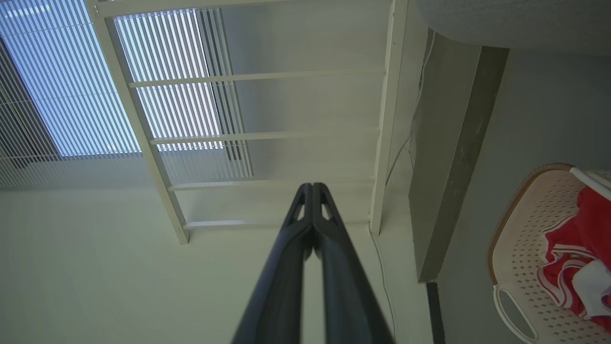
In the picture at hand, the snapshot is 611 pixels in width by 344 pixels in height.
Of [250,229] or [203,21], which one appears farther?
[250,229]

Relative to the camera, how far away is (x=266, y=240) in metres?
1.033

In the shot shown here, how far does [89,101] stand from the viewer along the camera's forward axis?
40.68 inches

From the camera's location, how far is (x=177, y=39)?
75.5cm

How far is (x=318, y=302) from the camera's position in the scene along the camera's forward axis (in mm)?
918

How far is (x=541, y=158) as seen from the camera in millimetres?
469

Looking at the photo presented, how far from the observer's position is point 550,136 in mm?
446

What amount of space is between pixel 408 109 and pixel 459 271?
24.85 inches

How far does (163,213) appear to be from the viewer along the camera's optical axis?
1102mm

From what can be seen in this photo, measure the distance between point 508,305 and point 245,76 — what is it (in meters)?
0.850

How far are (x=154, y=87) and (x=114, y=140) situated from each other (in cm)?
55.5

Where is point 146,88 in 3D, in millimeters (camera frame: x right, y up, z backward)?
(-556, 290, -804)

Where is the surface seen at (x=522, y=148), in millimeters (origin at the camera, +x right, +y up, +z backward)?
(497, 51, -515)

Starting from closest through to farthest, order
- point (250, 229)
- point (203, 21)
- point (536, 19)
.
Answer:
1. point (536, 19)
2. point (203, 21)
3. point (250, 229)

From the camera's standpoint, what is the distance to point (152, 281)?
1.000 meters

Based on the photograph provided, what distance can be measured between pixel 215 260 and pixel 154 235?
325 millimetres

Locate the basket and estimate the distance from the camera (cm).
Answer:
(520, 248), 43.5 cm

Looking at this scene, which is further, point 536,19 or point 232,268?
point 232,268
